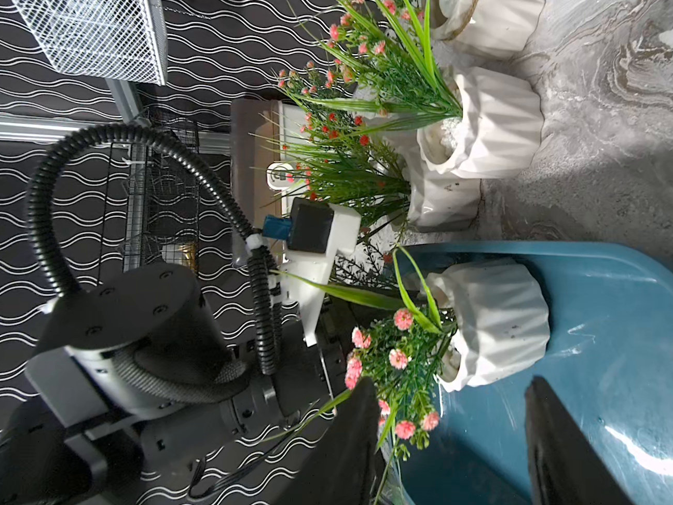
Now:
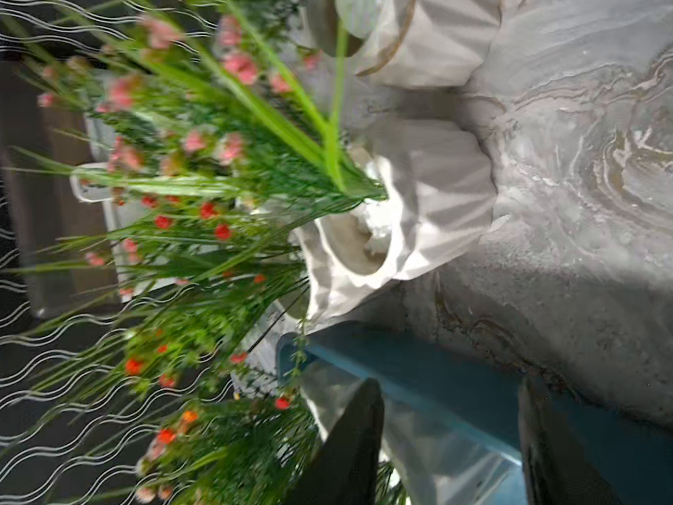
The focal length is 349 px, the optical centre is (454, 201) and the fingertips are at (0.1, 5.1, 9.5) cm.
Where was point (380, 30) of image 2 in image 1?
[460, 1]
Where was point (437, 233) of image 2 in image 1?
[494, 128]
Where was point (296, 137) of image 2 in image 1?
[409, 45]
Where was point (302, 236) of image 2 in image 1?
[409, 156]
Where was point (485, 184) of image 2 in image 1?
[535, 110]
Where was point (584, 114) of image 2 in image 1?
[599, 42]
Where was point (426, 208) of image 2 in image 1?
[486, 109]
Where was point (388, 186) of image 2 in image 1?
[461, 91]
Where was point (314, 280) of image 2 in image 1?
[414, 190]
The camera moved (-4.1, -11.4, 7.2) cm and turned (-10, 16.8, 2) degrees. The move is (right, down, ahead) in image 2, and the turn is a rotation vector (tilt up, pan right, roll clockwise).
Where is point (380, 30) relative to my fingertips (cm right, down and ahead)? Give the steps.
Match in image 1: (460, 1)
Lens distortion: small, but non-square pixels can throw off triangulation
Depth: about 16.4 cm
Right of the camera: about -3.5 cm
Down from the camera: about -7.5 cm
From the fingertips = (right, down, depth) - fingertips = (-3.5, -7.5, 16.4) - (0.1, 5.1, 9.5) = (-3.6, -12.6, 6.9) cm
Between the fingers? no
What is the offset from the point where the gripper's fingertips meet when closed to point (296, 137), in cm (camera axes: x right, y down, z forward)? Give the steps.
Match in image 1: (409, 45)
Lens distortion: small, but non-square pixels can throw off triangulation
Depth: about 12.5 cm
Right of the camera: about -5.7 cm
Down from the camera: about -2.1 cm
From the fingertips = (right, down, depth) - fingertips = (-5.7, -2.1, 12.5) - (0.1, 5.1, 9.5) = (-5.8, -7.2, 3.0) cm
Between the fingers? no
